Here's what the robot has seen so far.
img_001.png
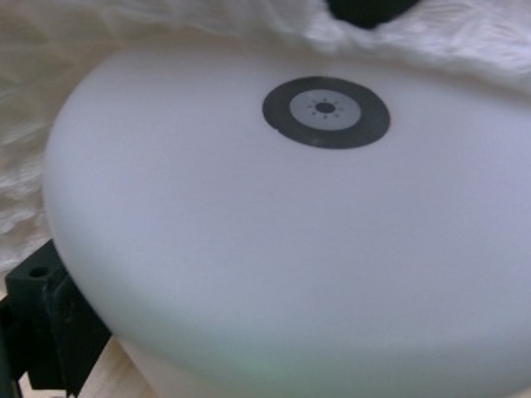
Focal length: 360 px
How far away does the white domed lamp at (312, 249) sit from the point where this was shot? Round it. Roughly 4cm.
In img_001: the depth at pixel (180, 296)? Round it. Roughly 3cm.
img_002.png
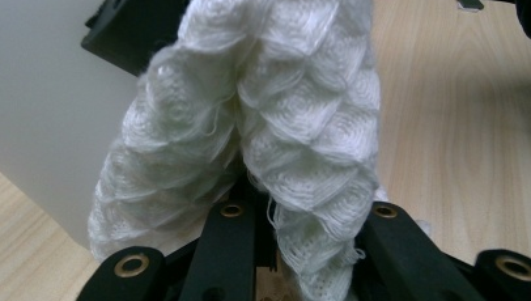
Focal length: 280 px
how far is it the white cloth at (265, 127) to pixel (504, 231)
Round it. Roughly 15cm.
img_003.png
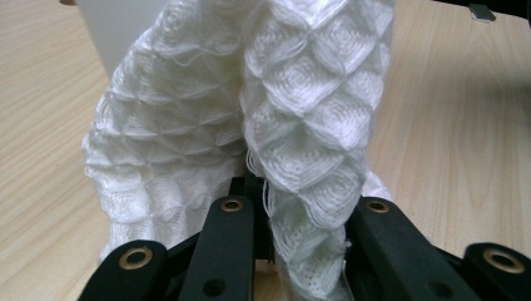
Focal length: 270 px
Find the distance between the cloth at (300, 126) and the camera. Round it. Roughly 6cm.
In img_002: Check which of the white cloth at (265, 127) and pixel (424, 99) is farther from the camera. Pixel (424, 99).
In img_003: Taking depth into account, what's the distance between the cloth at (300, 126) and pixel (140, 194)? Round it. Roughly 8cm.
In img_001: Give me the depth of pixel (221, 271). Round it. Roughly 3cm.
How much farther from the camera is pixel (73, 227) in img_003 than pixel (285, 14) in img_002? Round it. 9cm.
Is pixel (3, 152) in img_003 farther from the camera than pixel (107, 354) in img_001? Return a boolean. True
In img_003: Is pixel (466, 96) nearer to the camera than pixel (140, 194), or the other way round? Pixel (140, 194).
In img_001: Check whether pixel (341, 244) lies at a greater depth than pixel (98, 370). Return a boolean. False
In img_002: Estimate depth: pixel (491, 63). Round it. Roughly 24cm.
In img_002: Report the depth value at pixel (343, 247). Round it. Roughly 7cm.
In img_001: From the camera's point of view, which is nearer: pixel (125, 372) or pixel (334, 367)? Pixel (334, 367).
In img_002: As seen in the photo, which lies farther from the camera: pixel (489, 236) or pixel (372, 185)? Pixel (489, 236).
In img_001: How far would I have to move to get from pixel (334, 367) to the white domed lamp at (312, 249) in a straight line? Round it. Roughly 1cm.
